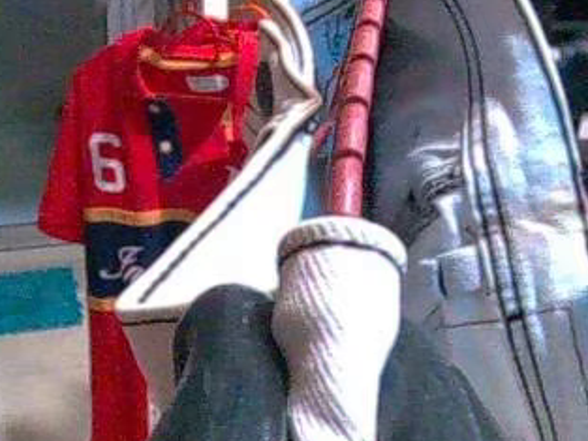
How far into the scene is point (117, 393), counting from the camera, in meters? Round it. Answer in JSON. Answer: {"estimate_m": 1.11}
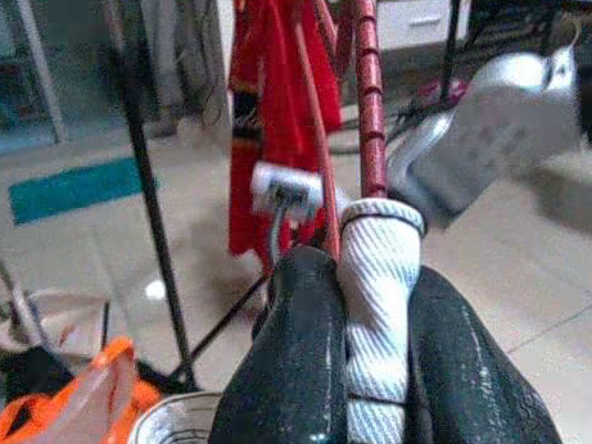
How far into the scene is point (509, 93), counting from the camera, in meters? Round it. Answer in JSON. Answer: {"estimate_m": 0.28}
